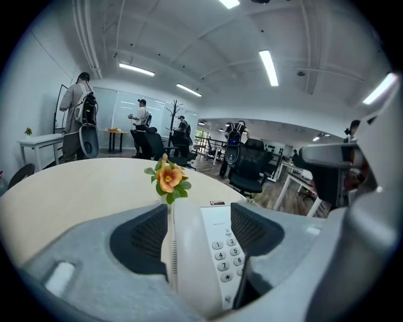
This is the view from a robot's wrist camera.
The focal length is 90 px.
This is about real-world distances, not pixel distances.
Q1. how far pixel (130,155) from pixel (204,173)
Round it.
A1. 8 feet

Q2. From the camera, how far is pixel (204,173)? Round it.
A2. 9 feet

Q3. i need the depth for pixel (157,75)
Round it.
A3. 10 feet

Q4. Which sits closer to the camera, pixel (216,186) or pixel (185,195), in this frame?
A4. Pixel (185,195)

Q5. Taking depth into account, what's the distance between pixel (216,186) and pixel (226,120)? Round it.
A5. 17 feet

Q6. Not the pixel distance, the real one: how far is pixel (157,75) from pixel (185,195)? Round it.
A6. 17 feet

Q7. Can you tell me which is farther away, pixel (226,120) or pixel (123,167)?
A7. Pixel (226,120)

